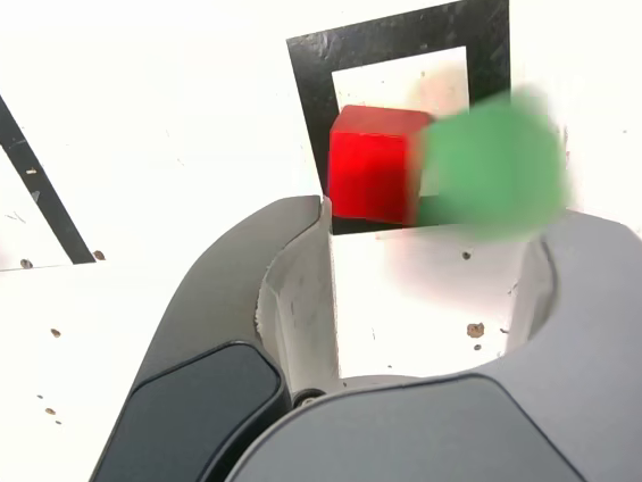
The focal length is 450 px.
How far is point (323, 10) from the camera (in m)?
0.20
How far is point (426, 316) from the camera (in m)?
0.28
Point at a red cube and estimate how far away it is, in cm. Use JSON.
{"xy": [373, 174], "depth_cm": 18.9}
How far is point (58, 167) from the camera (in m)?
0.27
